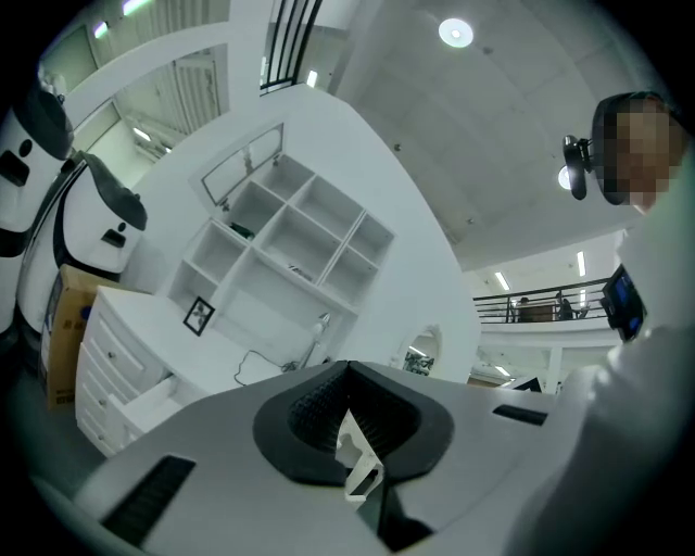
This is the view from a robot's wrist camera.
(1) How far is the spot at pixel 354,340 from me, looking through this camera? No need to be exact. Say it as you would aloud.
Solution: One hundred thirteen centimetres.
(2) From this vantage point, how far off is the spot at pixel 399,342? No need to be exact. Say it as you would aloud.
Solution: One hundred twenty-seven centimetres.
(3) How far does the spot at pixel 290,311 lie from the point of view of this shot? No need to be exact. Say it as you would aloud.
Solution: One hundred centimetres.
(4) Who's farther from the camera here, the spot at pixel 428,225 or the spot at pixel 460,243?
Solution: The spot at pixel 460,243.
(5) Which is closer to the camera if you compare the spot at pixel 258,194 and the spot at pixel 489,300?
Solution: The spot at pixel 258,194.
